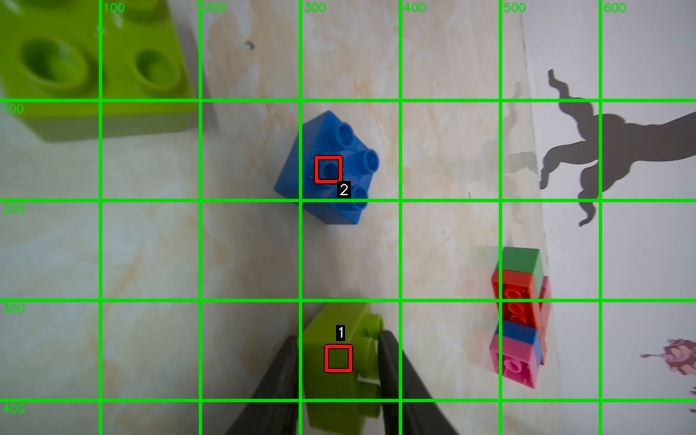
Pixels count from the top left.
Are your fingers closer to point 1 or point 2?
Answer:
point 1
